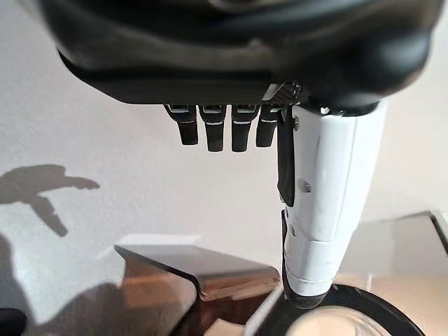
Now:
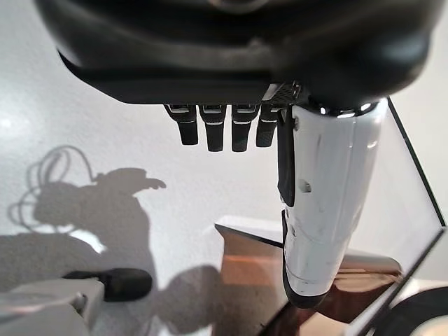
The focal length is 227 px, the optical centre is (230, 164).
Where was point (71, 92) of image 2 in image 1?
out of view
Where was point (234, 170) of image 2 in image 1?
[141, 184]
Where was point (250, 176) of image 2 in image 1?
[160, 190]
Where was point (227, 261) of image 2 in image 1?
[129, 284]
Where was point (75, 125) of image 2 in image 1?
out of view
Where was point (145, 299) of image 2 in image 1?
out of view
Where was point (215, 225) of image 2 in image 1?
[115, 247]
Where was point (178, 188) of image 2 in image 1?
[68, 208]
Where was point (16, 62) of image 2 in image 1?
out of view
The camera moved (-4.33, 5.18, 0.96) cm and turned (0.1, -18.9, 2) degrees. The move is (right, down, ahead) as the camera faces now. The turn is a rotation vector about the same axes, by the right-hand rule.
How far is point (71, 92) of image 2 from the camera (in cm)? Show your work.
Same point in image 1: out of view, so can't triangulate
Estimated depth: about 57.5 cm
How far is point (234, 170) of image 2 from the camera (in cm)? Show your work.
Same point in image 1: (141, 184)
Lens distortion: small
With the camera's turn undone = (141, 184) rotated by (-0.1, 18.9, -2) degrees = (221, 185)
Shift in y = 185 - 170 = 15 px
Pixels from centre = 185 - 164 = 21 px
Depth = (focal length * move down - pixels from centre * move ahead) / shift = (227 * 5.18 - 21 * 0.96) / 15 = (1175.86 - 20.16) / 15 = 1155.7 / 15 = 77.0 cm
